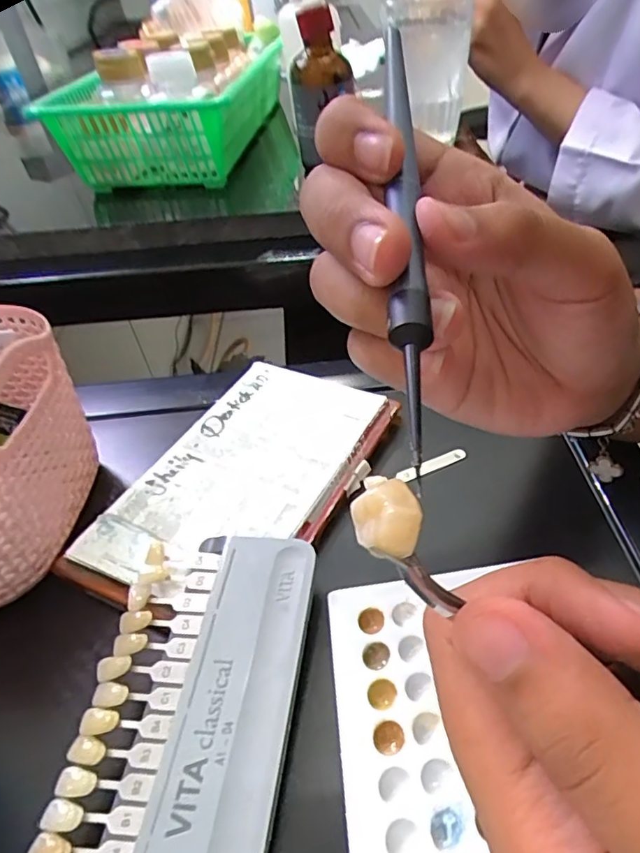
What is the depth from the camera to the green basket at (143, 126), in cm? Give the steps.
Opposite edges: (25, 113), (280, 66)
True size across the view ≈ 21.0 cm
Apparent size = √((280 − 25)² + (113 − 66)²) = 259 px
Focal length ≈ 550 px
Depth = focal length × true size ÷ apparent size = 550 × 21.0 ÷ 259 = 44.6 cm
